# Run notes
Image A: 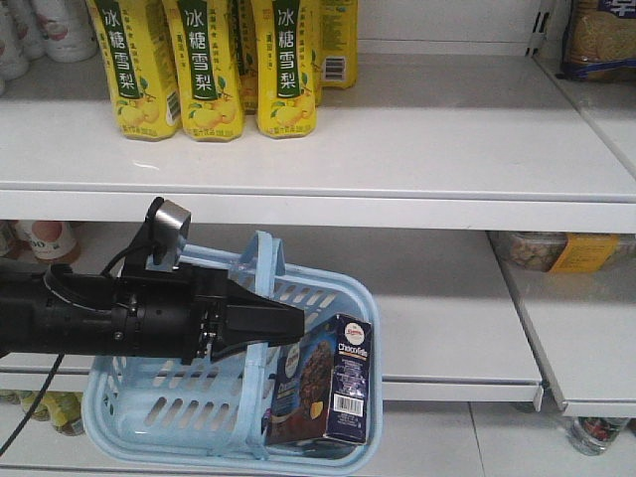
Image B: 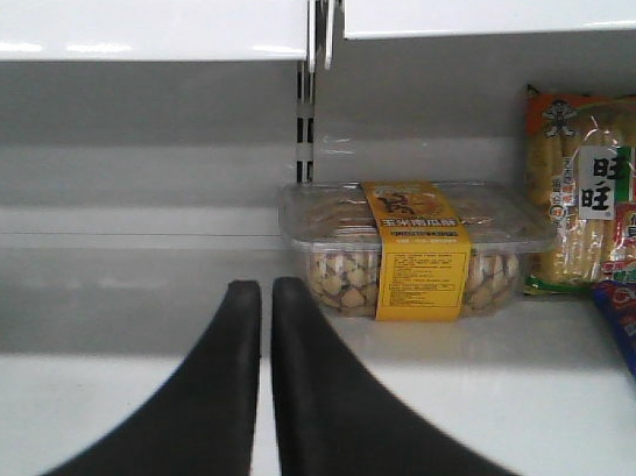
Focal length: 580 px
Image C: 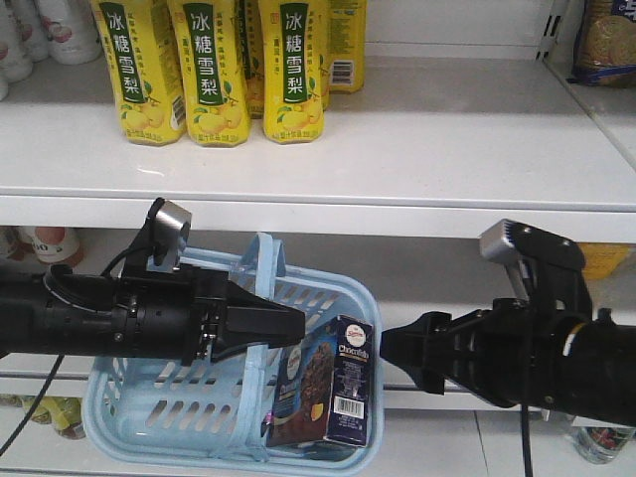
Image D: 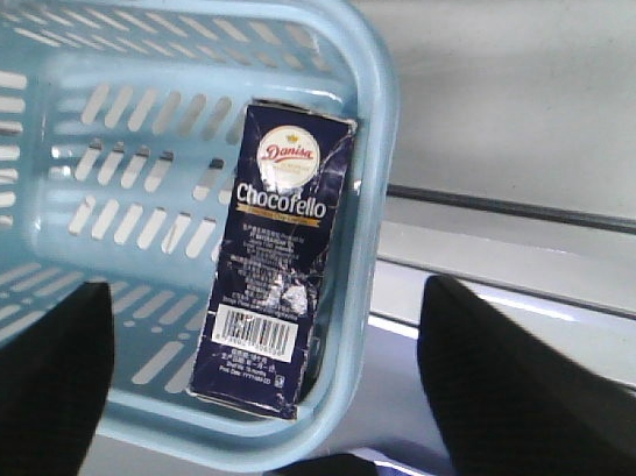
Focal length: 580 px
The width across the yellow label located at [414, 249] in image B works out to 0.072 m.
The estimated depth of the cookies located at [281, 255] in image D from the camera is 0.207 m.
